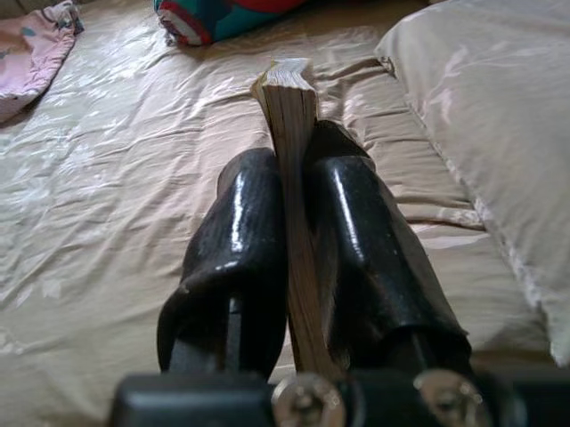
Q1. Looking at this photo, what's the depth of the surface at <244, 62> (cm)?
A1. The surface at <244, 62> sits about 83.7 cm away.

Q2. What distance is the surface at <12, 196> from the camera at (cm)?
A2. Looks like 66.2 cm.

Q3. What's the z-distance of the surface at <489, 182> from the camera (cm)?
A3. 41.6 cm, roughly.

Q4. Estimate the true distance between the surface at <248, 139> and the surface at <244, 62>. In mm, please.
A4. About 285 mm, straight-line.

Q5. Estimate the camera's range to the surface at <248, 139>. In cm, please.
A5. I'd estimate 65.6 cm.

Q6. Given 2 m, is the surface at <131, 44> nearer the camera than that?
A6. Yes.

